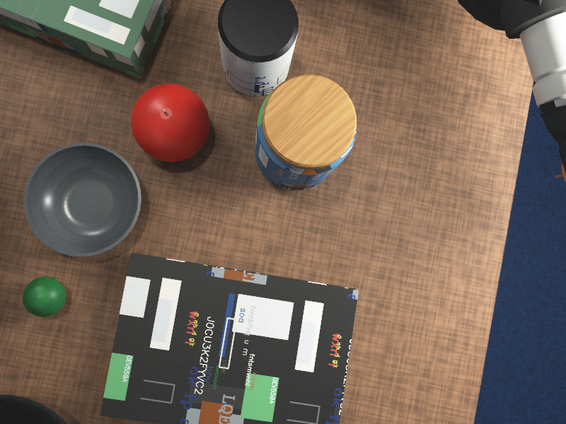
the ball located at (44, 297) camera depth: 20.8 inches.
the can located at (257, 43) distance to camera: 19.4 inches.
range to the jar located at (304, 131): 18.5 inches.
dist the bowl located at (82, 199) to the jar located at (304, 131): 10.1 inches.
distance from camera to the surface at (308, 411): 21.8 inches.
viewer distance to the bowl located at (82, 199): 22.6 inches.
